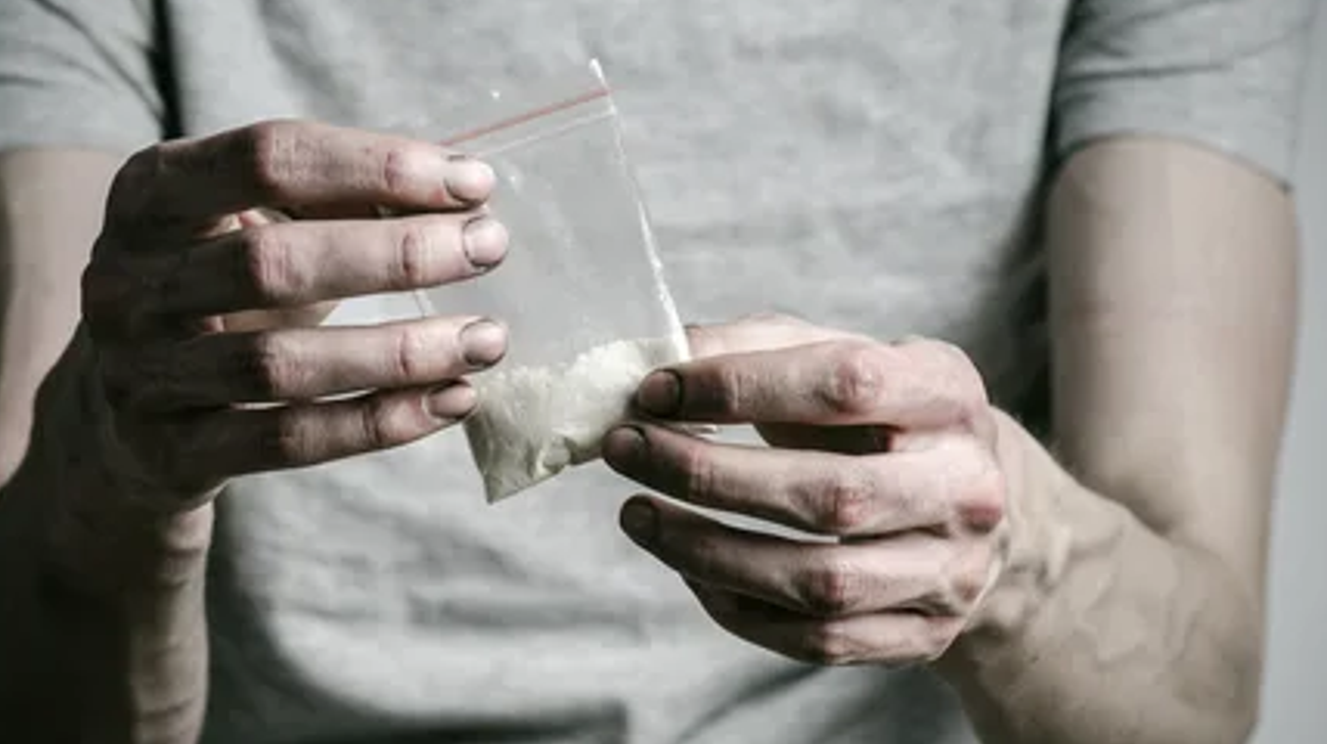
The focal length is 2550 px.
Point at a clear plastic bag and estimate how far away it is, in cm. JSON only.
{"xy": [562, 283], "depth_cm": 57.1}
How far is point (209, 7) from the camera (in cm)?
73.2
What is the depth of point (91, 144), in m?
0.731
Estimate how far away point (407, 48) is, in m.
0.741
